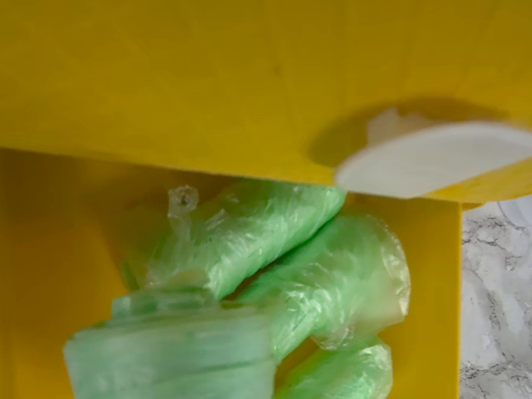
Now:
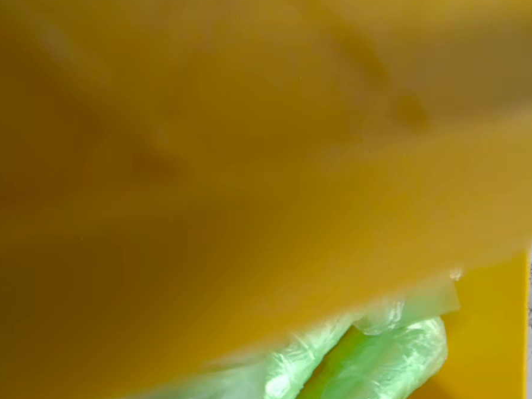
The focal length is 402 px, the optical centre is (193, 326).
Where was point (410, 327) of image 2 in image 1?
[361, 352]
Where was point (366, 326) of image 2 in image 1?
[323, 339]
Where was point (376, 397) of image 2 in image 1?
out of view
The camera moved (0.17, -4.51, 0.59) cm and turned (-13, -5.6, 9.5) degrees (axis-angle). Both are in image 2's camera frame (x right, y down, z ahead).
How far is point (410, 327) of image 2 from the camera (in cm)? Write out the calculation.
In image 1: (361, 352)
Lens distortion: small
With the camera's turn undone = (361, 352) rotated by (13, 5.6, -9.5) degrees = (407, 226)
Shift in y = 226 - 327 = -101 px
Pixels from centre = 226 - 326 = -100 px
Depth = (focal length * move down - pixels from centre * move ahead) / shift = (402 * (-4.51) - (-100) * 0.59) / (-101) = (-1813.02 - (-59)) / (-101) = -1754.02 / (-101) = 17.4 cm
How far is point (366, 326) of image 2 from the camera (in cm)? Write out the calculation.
In image 1: (323, 339)
Lens distortion: small
With the camera's turn undone = (323, 339) rotated by (13, 5.6, -9.5) degrees = (364, 219)
Shift in y = 219 - 326 = -107 px
Pixels from centre = 219 - 326 = -107 px
Depth = (focal length * move down - pixels from centre * move ahead) / shift = (402 * (-4.51) - (-107) * 0.59) / (-107) = (-1813.02 - (-63.13)) / (-107) = -1749.89 / (-107) = 16.4 cm
